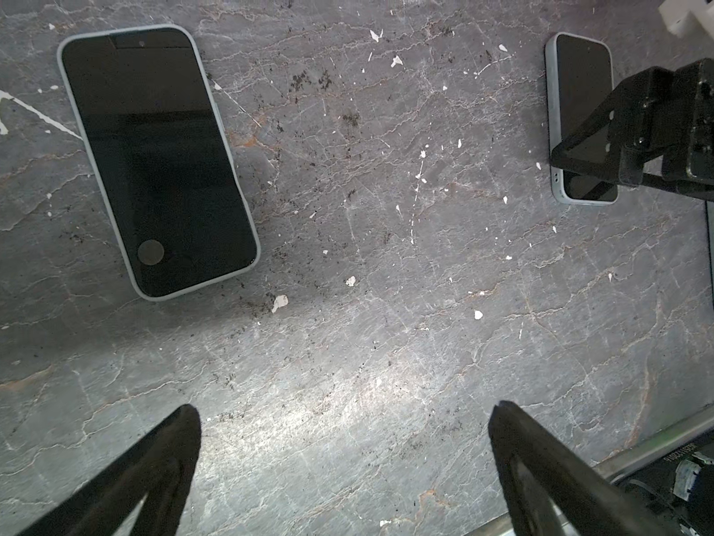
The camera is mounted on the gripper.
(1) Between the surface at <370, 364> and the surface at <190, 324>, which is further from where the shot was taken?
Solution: the surface at <370, 364>
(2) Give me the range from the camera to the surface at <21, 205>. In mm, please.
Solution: 159 millimetres
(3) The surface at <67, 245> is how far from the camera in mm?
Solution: 166 millimetres
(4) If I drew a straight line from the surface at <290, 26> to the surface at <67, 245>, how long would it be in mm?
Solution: 198 millimetres
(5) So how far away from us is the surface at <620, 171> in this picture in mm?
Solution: 209 millimetres
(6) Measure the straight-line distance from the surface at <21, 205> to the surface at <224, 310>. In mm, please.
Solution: 122 millimetres
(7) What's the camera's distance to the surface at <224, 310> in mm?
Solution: 191 millimetres
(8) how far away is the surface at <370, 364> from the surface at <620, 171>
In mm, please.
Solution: 213 millimetres
